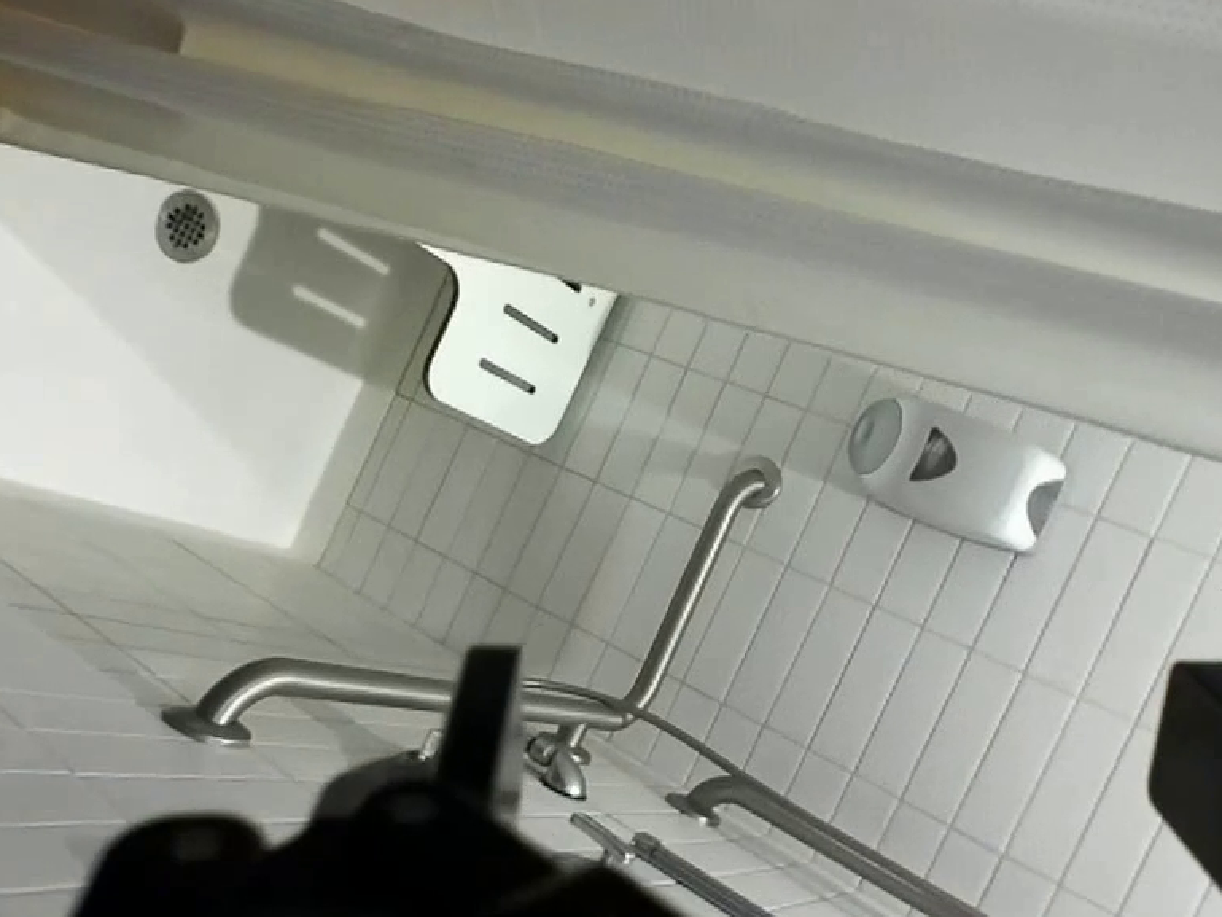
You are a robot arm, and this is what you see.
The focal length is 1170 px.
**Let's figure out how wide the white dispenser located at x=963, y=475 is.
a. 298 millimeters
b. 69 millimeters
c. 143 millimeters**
c

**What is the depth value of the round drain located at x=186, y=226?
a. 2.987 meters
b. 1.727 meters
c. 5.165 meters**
b

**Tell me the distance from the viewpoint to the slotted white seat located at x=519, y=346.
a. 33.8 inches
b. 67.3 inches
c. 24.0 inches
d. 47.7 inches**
b

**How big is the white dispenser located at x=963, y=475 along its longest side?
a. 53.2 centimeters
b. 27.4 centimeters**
b

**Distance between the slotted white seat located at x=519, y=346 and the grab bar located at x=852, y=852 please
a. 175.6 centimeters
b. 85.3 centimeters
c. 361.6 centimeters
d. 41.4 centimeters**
b

